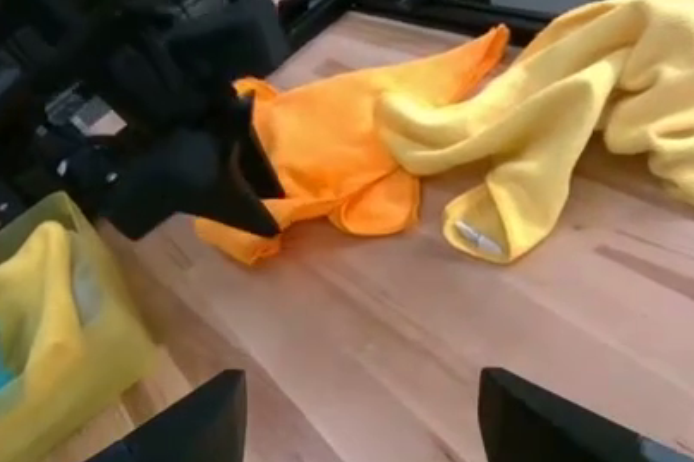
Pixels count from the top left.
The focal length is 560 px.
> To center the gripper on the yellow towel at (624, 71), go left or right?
right
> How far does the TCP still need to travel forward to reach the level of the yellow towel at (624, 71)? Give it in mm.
244
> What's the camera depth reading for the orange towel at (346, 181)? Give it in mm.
403
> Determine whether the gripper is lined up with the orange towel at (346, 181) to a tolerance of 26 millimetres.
Yes
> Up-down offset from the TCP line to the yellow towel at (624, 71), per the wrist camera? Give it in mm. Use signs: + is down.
-65
